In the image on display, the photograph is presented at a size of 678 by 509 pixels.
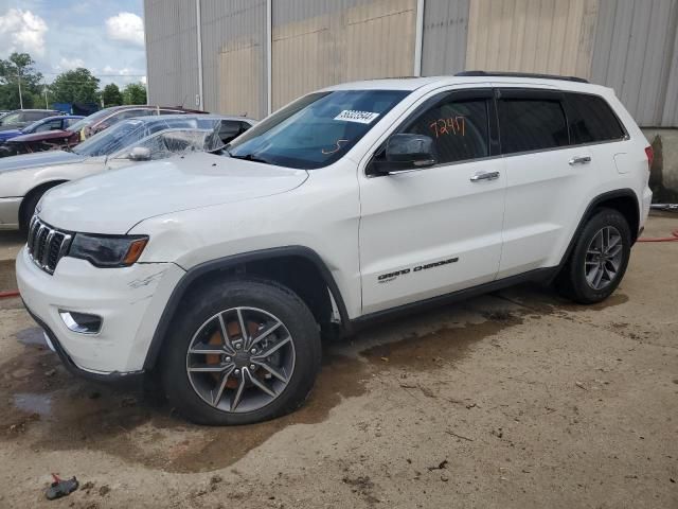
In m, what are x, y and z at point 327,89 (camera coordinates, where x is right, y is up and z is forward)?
(-0.08, 1.24, 4.29)

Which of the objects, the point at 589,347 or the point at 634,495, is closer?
the point at 634,495

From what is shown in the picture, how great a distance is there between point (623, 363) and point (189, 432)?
2.80 m

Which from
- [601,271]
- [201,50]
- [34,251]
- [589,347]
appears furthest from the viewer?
[201,50]

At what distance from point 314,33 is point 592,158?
12.8 m

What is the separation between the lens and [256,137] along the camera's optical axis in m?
4.07

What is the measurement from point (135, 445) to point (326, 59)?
14.1m

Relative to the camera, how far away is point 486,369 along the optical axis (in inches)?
146

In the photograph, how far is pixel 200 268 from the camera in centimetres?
273

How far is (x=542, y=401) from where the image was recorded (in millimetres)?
3287

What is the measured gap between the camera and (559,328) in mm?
4371

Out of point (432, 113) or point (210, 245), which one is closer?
point (210, 245)

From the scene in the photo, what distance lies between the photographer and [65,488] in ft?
8.25

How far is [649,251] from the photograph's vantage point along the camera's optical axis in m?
6.61

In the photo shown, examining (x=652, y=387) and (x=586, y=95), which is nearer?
(x=652, y=387)

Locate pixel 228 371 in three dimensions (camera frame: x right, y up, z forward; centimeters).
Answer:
(-57, -60, 292)

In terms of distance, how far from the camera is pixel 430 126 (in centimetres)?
362

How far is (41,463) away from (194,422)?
2.35 feet

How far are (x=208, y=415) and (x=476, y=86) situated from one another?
2.69 m

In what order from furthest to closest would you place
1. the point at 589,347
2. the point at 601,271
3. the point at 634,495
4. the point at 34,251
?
the point at 601,271, the point at 589,347, the point at 34,251, the point at 634,495

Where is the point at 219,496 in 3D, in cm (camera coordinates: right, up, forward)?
(-52, -105, 247)

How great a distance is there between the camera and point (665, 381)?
355 cm

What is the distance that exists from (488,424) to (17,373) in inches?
115
